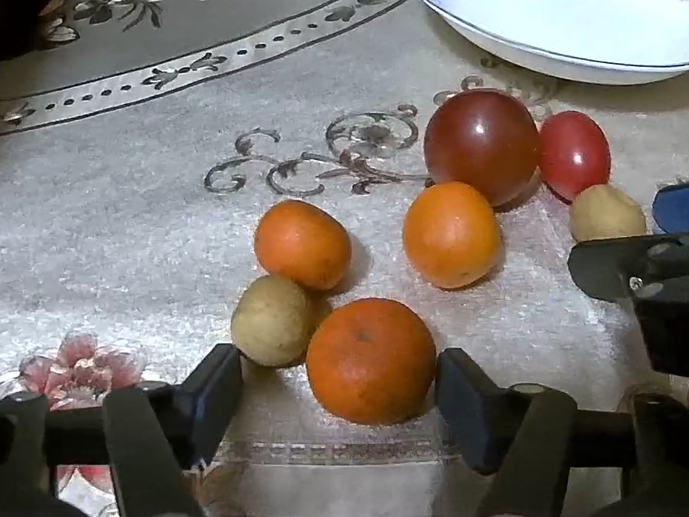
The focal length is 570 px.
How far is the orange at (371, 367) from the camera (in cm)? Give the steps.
True span ≈ 3.3 cm
Edges: (371, 298), (371, 424)
Span in the image = 424 - 298 = 126 px
Depth = focal length * true span / span in the image = 570 * 3.3 / 126 = 14.9 cm
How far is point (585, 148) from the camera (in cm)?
19.3
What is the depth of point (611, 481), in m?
0.133
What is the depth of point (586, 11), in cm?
28.5
